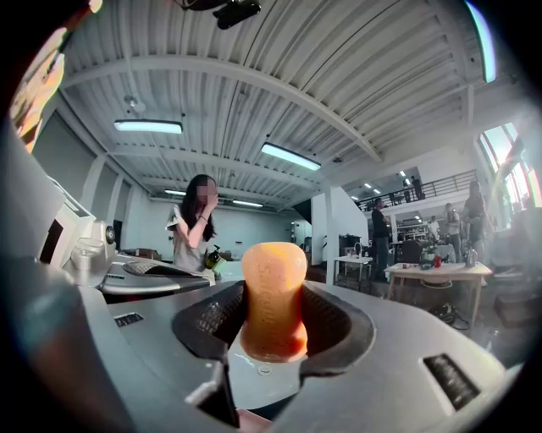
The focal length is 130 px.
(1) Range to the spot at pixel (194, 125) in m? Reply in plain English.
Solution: Roughly 1.84 m from the viewpoint.
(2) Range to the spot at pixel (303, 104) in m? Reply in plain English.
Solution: Roughly 1.35 m from the viewpoint.
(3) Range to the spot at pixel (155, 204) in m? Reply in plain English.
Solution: Roughly 4.47 m from the viewpoint.
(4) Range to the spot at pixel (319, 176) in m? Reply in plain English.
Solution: Roughly 3.63 m from the viewpoint.
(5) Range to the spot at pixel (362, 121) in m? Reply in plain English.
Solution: Roughly 1.60 m from the viewpoint.
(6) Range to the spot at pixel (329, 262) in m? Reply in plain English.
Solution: Roughly 3.28 m from the viewpoint.
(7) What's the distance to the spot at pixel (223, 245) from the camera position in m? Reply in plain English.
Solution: 5.39 m.
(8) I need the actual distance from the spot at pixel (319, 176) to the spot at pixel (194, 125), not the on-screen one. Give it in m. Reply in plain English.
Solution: Straight line: 3.38 m.
